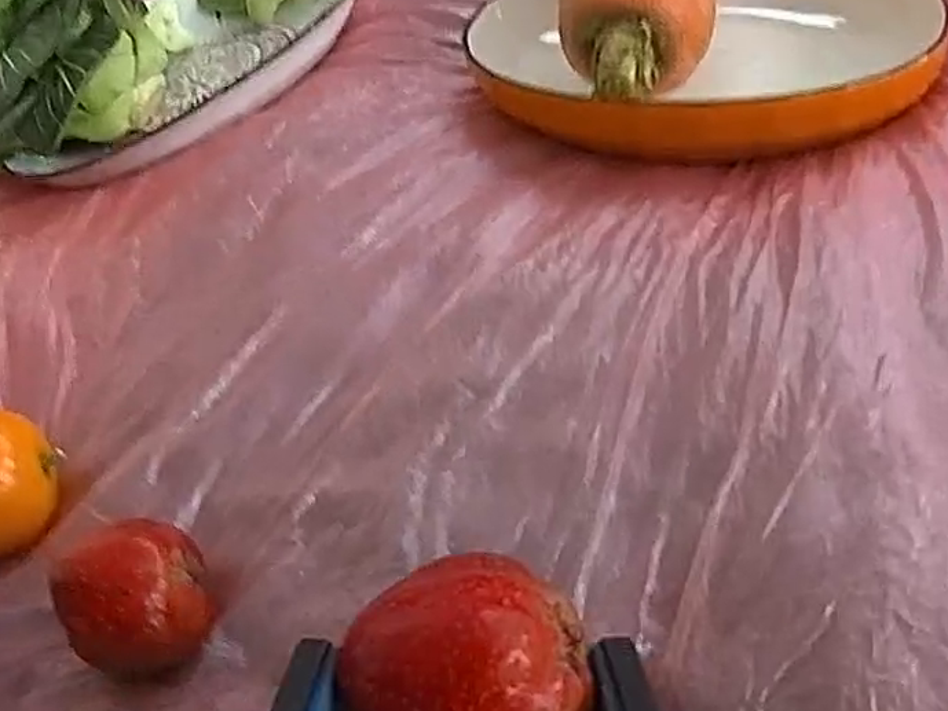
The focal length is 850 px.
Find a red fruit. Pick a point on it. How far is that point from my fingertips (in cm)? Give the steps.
Where the fingertips would meet: at (468, 676), depth ≈ 12.9 cm
Red fruit: at (467, 674), depth ≈ 10.1 cm
Ahead = object depth - fingertip depth = 10.1 - 12.9 = -2.8 cm
Right of the fingertips ≈ 0.0 cm
Down from the fingertips ≈ -0.8 cm
Straight-line distance = √(ahead² + right² + down²) = √((-2.8)² + 0.0² + (-0.8)²) = 2.9 cm
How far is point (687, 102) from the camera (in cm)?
20.5
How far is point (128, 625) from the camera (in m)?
0.149
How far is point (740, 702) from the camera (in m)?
0.119
